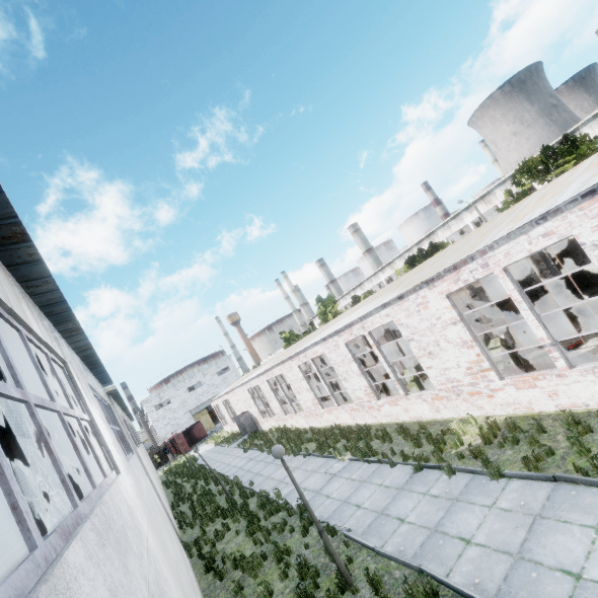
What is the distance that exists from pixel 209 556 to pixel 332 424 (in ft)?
32.7

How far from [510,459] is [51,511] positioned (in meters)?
15.0

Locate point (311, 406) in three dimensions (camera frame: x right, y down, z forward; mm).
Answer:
(858, 7190, 21188)

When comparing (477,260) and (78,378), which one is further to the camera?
(477,260)

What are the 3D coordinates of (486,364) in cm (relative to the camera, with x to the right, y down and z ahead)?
(596, 211, 1023)

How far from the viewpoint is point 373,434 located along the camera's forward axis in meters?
14.9

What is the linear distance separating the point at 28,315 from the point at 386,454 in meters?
11.6

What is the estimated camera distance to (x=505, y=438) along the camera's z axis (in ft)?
29.3

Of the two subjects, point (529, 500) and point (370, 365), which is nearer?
point (529, 500)

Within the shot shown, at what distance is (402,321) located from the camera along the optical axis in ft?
40.3

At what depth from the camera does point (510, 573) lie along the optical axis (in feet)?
17.9

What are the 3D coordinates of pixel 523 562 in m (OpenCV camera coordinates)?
(3.94, 4.62, 5.52)

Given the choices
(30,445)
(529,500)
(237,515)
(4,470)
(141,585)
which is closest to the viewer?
(4,470)

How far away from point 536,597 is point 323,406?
614 inches

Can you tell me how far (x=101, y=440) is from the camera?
17.6ft

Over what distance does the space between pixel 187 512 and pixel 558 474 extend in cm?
2013

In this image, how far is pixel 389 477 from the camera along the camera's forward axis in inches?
412

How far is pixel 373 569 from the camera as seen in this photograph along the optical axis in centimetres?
722

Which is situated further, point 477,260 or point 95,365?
point 95,365

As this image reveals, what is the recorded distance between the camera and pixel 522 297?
8.73 m

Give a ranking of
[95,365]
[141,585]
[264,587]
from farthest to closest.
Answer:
[95,365] > [264,587] > [141,585]

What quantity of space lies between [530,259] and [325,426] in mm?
14821

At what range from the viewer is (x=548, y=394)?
906cm
